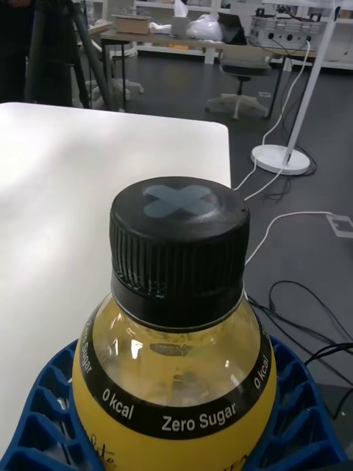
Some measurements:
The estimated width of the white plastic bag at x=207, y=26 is 23.2 cm.
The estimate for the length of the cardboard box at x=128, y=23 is 24.9 cm.
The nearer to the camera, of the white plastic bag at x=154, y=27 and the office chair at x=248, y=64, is the white plastic bag.
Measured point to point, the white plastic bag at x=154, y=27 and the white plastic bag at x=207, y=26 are 43.4 cm apart.
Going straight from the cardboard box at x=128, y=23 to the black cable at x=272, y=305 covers 227.5 cm.
